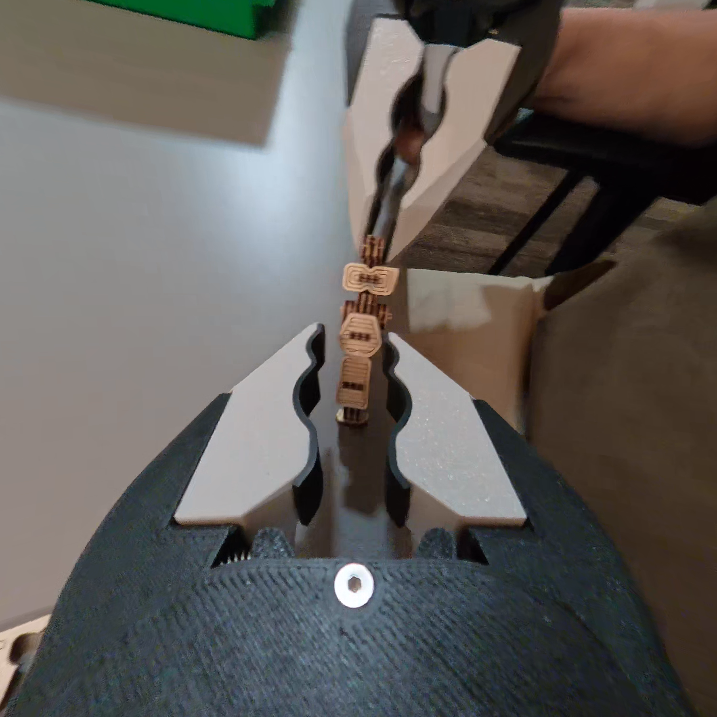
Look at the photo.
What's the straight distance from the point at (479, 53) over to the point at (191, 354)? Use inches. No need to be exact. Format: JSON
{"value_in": 8}

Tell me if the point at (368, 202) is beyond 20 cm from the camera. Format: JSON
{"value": false}

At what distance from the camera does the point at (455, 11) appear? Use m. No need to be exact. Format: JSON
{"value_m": 0.15}

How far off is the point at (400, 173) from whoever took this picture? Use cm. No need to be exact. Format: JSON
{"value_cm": 25}

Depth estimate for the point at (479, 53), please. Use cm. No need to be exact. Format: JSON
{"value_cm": 14}

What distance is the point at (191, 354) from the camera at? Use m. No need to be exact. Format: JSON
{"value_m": 0.18}

